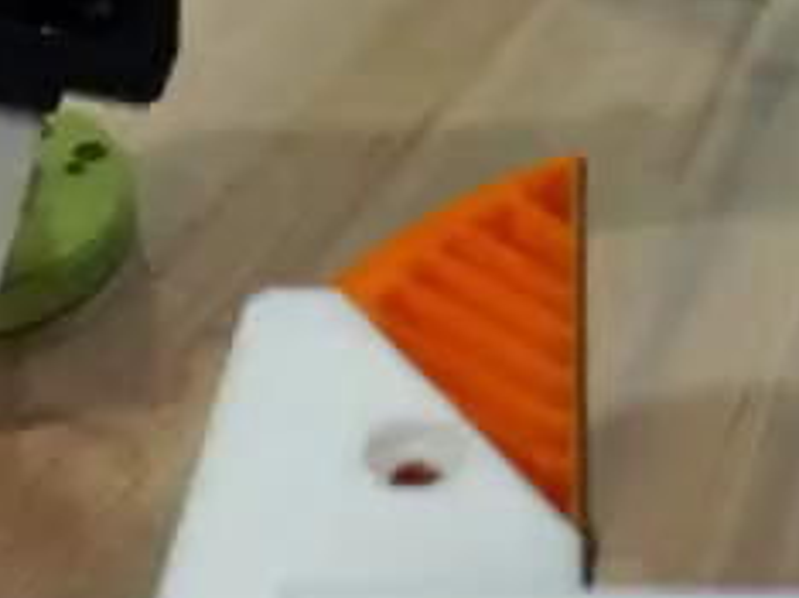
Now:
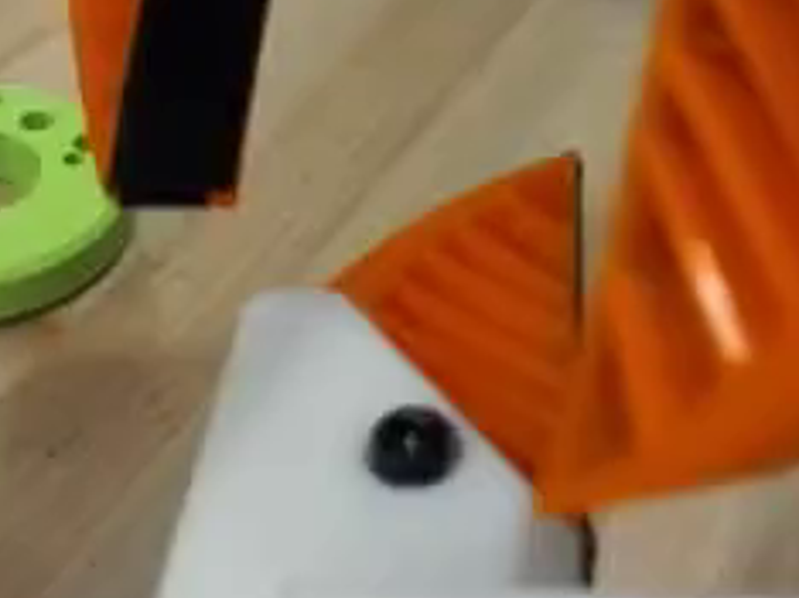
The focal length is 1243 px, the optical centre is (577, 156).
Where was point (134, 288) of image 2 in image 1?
[135, 297]
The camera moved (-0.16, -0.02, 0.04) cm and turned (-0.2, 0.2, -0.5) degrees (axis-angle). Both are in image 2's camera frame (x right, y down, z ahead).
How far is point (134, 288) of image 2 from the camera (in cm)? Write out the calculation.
In image 1: (135, 297)
Lens distortion: small
With the camera's turn undone = (135, 297) rotated by (0.2, -0.2, 0.5) degrees = (129, 289)
Parallax in x = 129 - 134 = -5 px, too small to triangulate
Depth ~ 36.5 cm
